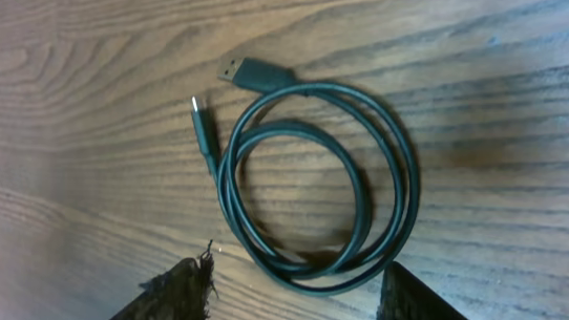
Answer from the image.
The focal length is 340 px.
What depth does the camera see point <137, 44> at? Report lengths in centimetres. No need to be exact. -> It's about 21 cm away.
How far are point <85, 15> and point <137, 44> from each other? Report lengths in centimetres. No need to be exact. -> Looks like 6 cm.
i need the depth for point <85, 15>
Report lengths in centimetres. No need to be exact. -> It's about 23 cm away.
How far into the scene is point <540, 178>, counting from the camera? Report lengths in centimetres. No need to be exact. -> Somewhere near 11 cm.
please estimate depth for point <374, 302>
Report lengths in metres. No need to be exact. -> That's 0.15 m.
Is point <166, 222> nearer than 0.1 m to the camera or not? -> no
